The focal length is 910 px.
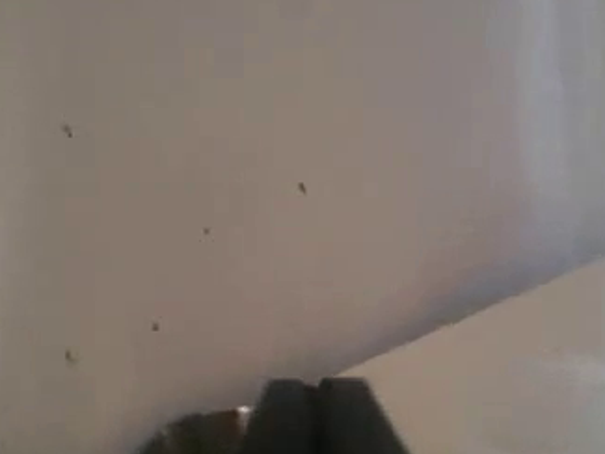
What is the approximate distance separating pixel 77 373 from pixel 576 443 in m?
0.398

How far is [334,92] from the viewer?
0.797 meters

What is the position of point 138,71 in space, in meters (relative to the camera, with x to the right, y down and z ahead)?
(-0.129, -0.123, 0.719)

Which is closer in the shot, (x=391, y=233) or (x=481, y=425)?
(x=481, y=425)

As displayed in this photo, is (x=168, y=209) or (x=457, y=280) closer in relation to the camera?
(x=168, y=209)

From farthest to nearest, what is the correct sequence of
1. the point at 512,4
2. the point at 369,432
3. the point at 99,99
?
the point at 512,4
the point at 99,99
the point at 369,432

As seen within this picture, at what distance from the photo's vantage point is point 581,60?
89.6 centimetres

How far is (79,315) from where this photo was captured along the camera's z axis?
0.754m

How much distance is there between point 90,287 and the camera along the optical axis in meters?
0.751

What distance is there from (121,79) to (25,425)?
29.4 cm

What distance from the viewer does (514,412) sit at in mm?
735

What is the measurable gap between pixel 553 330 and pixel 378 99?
0.869 feet

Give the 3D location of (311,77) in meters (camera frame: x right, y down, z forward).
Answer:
(0.008, -0.129, 0.784)

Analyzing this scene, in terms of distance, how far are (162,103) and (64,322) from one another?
196 millimetres

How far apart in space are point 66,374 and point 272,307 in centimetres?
18.7

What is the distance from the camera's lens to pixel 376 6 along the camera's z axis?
79.2 cm

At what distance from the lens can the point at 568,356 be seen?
0.798 meters

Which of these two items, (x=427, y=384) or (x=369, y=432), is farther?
(x=427, y=384)

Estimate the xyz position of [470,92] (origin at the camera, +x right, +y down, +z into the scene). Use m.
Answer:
(0.157, -0.127, 0.854)

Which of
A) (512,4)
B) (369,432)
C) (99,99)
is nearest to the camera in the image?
(369,432)

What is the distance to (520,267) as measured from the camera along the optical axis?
0.941 m

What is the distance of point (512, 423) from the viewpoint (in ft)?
2.369
